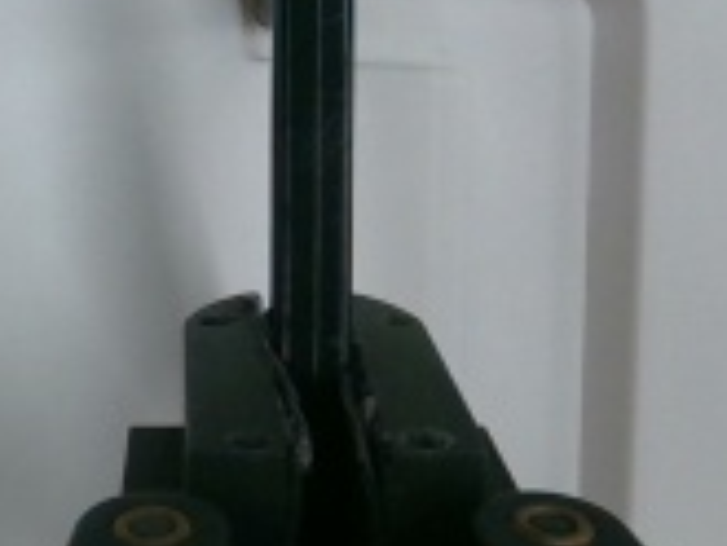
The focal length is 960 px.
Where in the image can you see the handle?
[310, 63]

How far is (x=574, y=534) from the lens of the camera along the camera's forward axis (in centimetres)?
7.5

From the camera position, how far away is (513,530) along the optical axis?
0.242 ft

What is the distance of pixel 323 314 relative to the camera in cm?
9.0

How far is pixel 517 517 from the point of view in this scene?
75 millimetres
